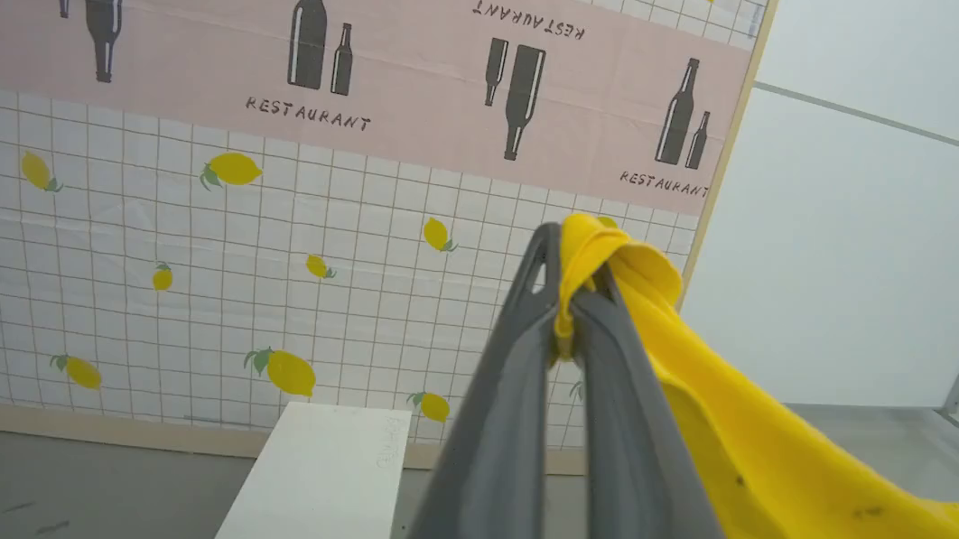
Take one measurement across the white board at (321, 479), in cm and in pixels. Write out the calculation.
True size ~ 22.4 cm
Opposite edges: (250, 473), (398, 486)
Size in pixels = sqrt((398 - 250)**2 + (486 - 473)**2) = 149 px
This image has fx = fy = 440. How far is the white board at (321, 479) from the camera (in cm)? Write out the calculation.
Depth = focal length * true size / size in pixels = 440 * 22.4 / 149 = 66.1 cm
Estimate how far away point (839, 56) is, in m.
0.99
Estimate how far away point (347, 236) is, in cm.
72.7
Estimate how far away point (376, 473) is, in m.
0.70
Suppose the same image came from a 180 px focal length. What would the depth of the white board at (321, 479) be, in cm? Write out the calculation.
Depth = focal length * true size / size in pixels = 180 * 22.4 / 149 = 27.1 cm
